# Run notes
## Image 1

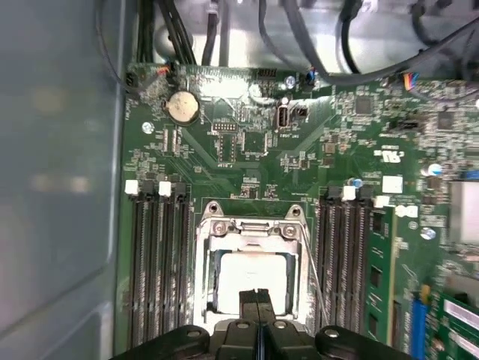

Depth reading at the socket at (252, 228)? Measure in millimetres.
195
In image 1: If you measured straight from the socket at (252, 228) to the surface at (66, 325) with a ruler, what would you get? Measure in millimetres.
114
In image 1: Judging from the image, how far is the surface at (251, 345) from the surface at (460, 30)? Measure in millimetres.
221
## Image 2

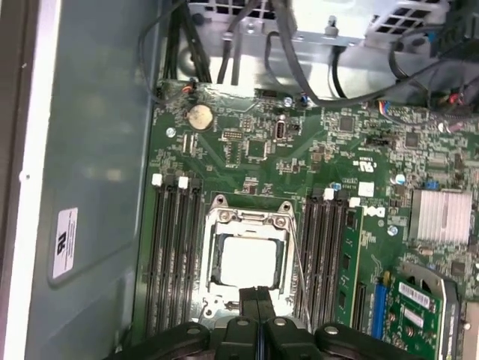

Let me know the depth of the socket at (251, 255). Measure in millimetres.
240
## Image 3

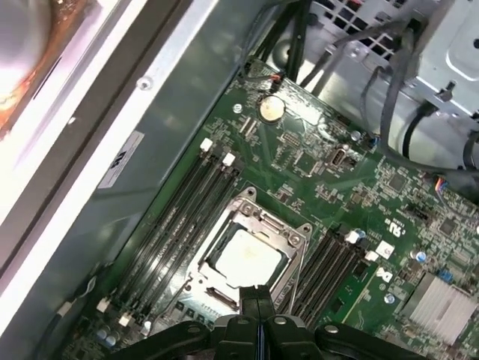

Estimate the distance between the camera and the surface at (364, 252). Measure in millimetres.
238
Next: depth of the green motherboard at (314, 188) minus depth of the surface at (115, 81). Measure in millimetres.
155
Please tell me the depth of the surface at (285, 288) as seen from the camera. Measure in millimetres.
246
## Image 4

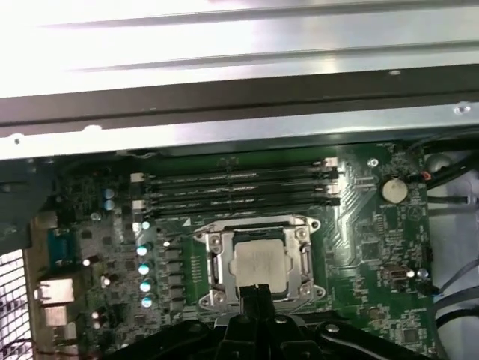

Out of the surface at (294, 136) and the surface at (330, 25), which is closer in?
surface at (294, 136)
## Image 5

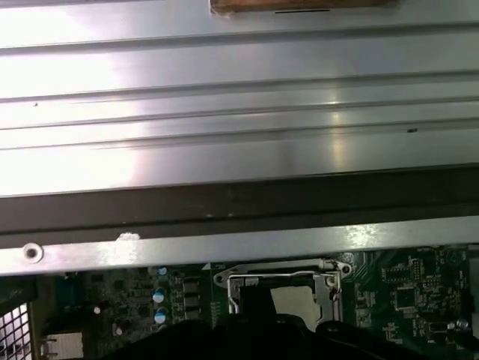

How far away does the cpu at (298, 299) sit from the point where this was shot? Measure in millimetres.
213
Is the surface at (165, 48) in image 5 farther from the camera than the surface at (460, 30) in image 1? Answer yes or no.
Yes.
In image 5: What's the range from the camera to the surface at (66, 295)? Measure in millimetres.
210
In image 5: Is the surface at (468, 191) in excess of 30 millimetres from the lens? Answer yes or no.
Yes.
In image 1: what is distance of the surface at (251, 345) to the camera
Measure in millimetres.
92
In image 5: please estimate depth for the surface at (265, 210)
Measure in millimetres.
69
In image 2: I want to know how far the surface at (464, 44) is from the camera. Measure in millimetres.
184
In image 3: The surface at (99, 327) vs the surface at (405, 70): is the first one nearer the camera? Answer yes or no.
No.
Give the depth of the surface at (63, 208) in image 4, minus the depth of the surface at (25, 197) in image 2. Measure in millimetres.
132
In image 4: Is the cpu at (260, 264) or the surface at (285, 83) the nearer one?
surface at (285, 83)
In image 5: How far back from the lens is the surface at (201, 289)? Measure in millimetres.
219
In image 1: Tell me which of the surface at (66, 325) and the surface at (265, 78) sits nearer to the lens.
surface at (66, 325)
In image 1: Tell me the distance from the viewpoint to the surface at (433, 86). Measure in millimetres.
204
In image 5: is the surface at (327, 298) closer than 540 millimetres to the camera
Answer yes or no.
Yes.
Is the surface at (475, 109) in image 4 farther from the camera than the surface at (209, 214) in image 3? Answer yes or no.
No.
